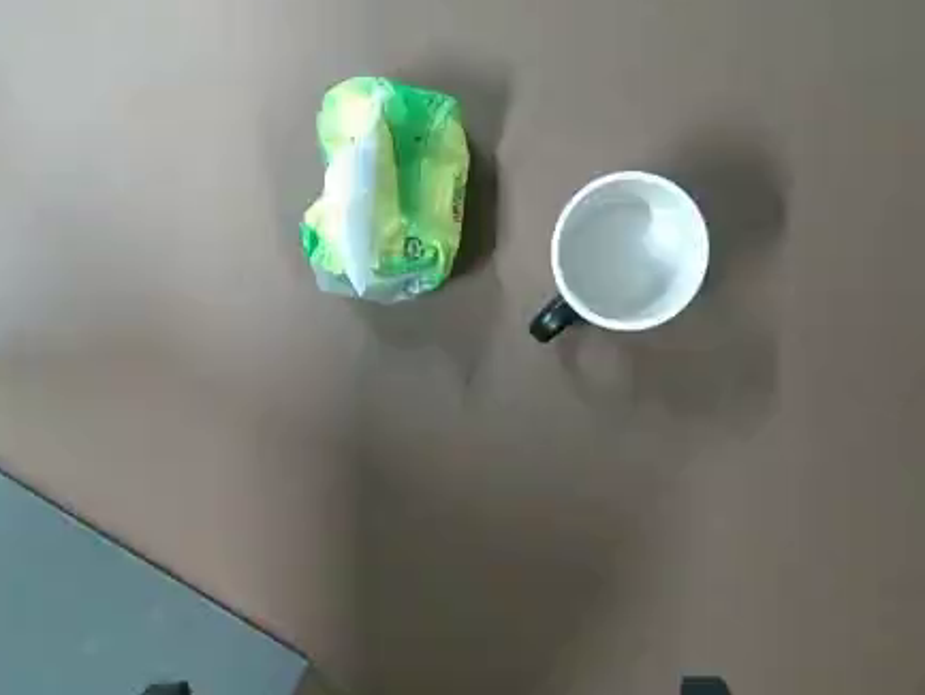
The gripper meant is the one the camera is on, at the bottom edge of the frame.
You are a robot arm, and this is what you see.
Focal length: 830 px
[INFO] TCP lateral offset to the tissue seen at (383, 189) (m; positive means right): -0.059
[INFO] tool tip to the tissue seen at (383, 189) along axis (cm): 37.9
